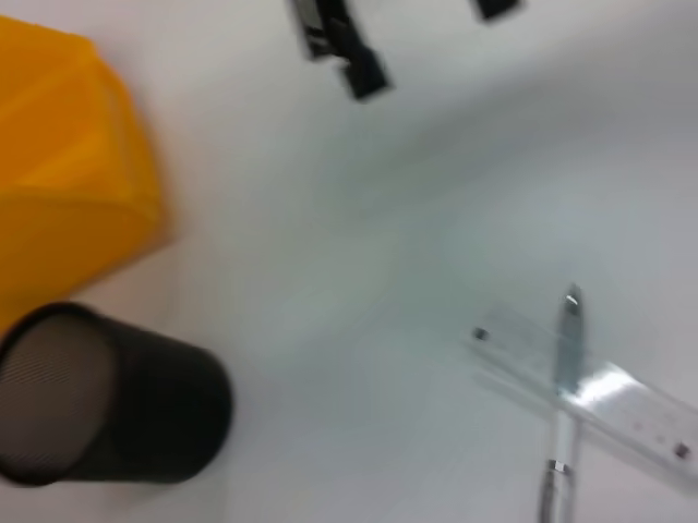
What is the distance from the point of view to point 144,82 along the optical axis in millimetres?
529

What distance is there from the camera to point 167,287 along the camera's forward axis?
0.448 metres

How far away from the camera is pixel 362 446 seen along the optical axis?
36.1 centimetres

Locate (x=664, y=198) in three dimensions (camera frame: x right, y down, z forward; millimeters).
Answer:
(168, -34, 349)

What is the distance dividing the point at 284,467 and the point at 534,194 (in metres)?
0.209

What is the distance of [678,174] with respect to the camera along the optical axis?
35.1 centimetres

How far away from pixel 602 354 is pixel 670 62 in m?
0.172

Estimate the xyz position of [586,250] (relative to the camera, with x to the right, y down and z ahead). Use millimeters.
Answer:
(130, -8, 354)

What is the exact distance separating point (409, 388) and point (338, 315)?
6.2 centimetres

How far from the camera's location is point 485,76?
0.415 m

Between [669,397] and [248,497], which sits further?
[248,497]

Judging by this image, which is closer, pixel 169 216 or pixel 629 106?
pixel 629 106

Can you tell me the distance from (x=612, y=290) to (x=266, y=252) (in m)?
0.207

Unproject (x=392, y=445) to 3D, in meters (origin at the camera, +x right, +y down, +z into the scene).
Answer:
(0.027, 0.097, 0.355)

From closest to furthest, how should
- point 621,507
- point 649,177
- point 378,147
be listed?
point 621,507 → point 649,177 → point 378,147

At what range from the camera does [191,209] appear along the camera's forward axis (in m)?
0.465

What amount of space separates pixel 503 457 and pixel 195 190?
273 millimetres

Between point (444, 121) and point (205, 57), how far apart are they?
0.682 ft

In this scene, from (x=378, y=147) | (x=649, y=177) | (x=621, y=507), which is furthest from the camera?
(x=378, y=147)

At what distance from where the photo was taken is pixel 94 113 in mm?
456

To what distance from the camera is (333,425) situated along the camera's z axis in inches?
14.61

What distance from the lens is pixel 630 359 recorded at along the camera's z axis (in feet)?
1.074

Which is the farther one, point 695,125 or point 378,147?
point 378,147
